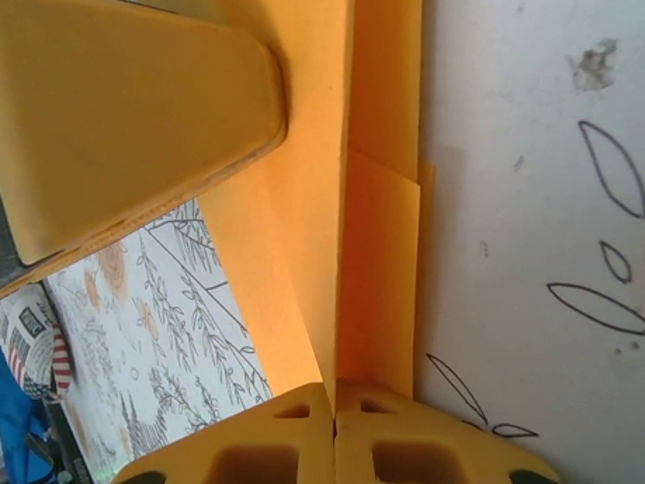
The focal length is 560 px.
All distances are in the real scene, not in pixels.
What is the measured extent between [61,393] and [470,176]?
1.220 ft

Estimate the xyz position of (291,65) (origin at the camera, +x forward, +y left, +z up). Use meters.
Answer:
(0.081, 0.005, 0.026)

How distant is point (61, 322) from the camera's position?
0.376 metres

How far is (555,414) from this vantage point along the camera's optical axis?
65 millimetres

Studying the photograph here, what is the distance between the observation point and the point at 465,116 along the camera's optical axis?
0.211 ft

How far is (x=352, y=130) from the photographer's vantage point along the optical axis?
0.076 metres

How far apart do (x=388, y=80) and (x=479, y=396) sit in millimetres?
43

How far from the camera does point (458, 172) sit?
6.7cm

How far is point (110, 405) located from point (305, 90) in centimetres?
26.5

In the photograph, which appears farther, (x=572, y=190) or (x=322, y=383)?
(x=322, y=383)

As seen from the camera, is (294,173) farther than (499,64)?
Yes

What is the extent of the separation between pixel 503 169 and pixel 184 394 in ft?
0.490

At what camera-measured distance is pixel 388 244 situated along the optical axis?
78 mm

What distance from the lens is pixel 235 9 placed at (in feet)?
0.302

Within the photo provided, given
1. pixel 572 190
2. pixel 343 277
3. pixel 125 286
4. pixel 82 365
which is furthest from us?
pixel 82 365

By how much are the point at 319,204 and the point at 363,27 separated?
26mm

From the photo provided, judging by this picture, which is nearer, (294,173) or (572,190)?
(572,190)

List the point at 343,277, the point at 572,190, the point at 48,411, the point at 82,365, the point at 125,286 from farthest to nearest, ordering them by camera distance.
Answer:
1. the point at 48,411
2. the point at 82,365
3. the point at 125,286
4. the point at 343,277
5. the point at 572,190

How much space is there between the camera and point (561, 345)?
0.062m

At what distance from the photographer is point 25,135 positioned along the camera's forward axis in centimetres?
6.5

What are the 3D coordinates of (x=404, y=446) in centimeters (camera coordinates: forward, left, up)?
(7.3, -1.1, -2.6)

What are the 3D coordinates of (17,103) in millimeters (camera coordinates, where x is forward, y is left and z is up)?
(64, 36, 16)
